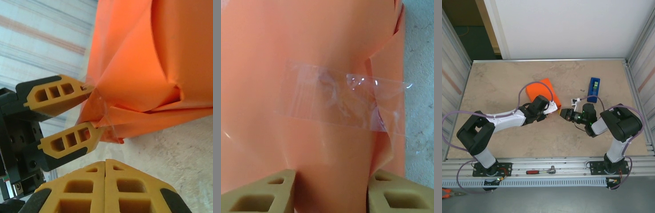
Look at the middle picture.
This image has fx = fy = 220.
How far apart are pixel column 239, row 135 and pixel column 413, row 71 in real space, point to point (inches)? No need to be exact. Format: JSON
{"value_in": 4}
The paper at column 289, row 46 and pixel column 406, row 191: distance (inches)? No need to be exact. Format: JSON
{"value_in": 3}
Out of pixel column 239, row 135 and the paper at column 289, row 46, which one is the farther away? Format: JSON
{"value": "pixel column 239, row 135"}
Depth of pixel column 325, row 203 from the viewer (inches)? No need to be exact. Format: JSON
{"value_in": 3}
What's nearer the camera in this picture, pixel column 406, row 191 or pixel column 421, row 180? Format: JSON
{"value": "pixel column 406, row 191"}
How far do you reckon pixel column 421, row 180 is from pixel column 325, row 203 (inches)? No need to be exact. Format: JSON
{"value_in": 3}
Check whether pixel column 303, row 162 lies at a greater depth than pixel column 413, row 71. Format: JSON
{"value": false}
What depth would a depth sensor at the camera report for pixel column 379, row 76 (inches)? No need to be exact. Format: JSON
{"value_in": 3}
